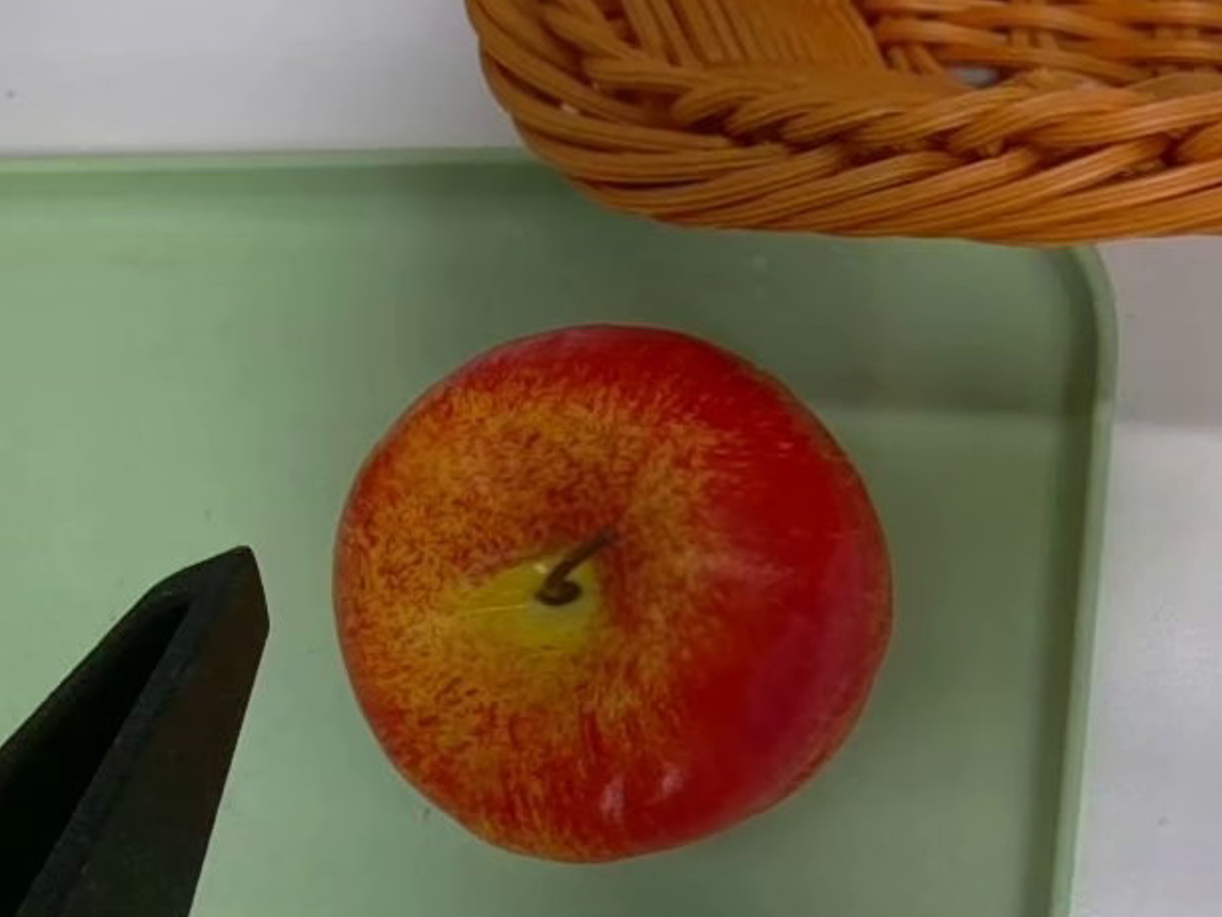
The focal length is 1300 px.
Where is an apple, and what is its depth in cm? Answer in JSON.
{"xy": [611, 570], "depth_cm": 16.8}
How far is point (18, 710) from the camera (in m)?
0.271
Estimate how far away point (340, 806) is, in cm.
25.2
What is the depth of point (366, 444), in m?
0.251
